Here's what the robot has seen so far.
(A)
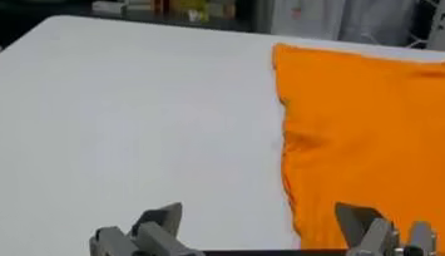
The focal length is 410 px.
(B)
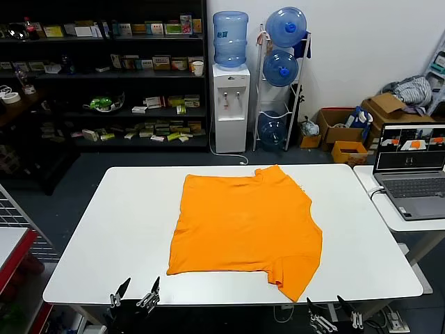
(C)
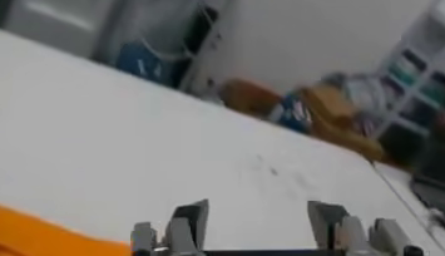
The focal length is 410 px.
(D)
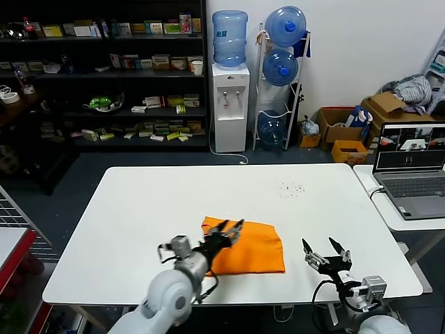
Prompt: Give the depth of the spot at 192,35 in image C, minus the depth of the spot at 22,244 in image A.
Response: 166.8 centimeters.

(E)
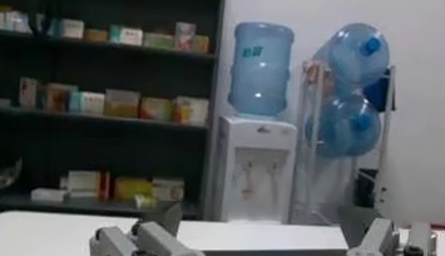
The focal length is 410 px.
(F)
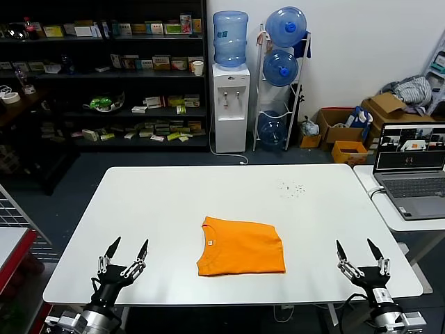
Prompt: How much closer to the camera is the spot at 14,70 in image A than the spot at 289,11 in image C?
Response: 165.2 centimeters.

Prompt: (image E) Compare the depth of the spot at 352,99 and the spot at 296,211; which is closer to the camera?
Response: The spot at 352,99.

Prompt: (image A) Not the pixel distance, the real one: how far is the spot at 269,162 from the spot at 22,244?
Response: 22.8 centimeters.

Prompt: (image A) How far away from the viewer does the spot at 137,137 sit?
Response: 44.0 centimeters.

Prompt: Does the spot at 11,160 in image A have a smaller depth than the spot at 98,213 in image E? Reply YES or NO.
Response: YES.

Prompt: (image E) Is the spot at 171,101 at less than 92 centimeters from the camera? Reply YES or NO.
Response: NO.

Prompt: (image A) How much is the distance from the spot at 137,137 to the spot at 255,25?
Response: 156.5 centimeters.

